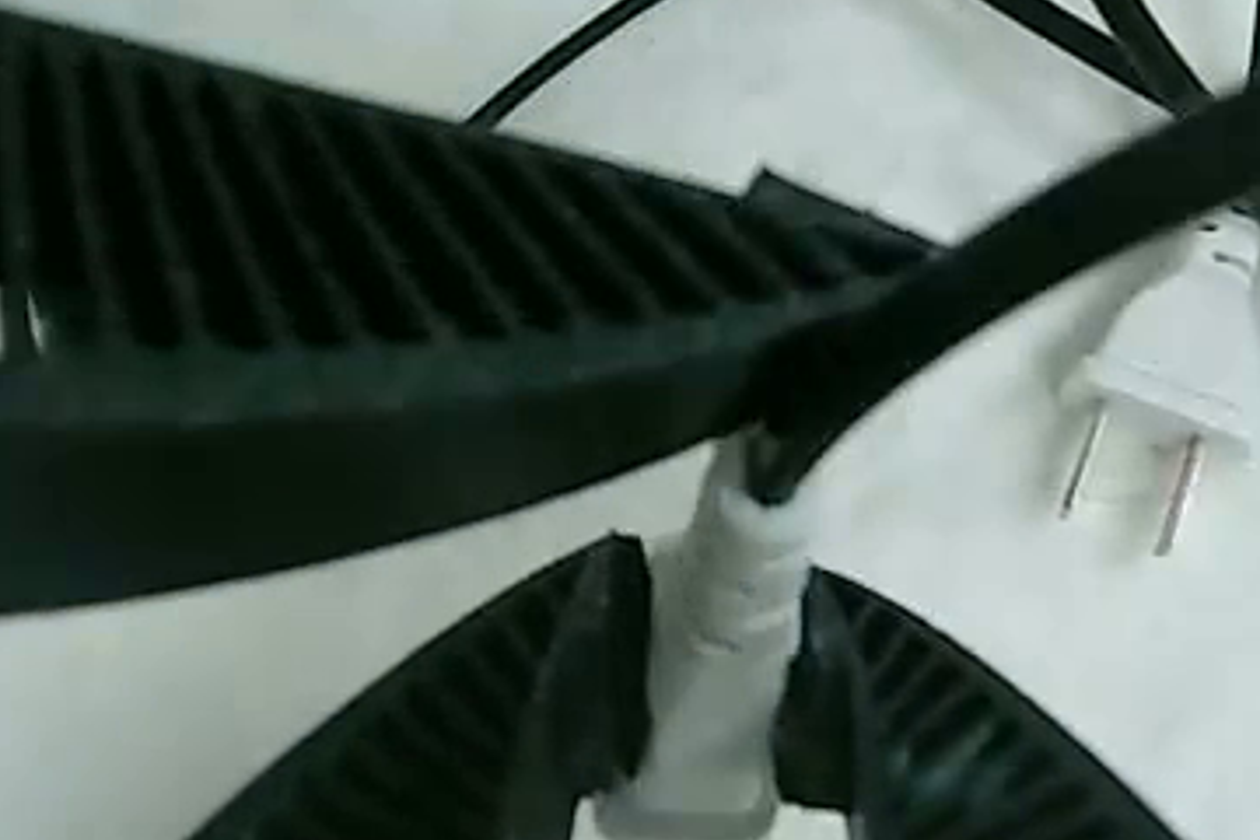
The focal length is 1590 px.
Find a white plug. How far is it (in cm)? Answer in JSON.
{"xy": [708, 708], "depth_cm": 12.3}
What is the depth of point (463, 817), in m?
0.099
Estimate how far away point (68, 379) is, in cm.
7.0
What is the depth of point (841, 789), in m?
0.112
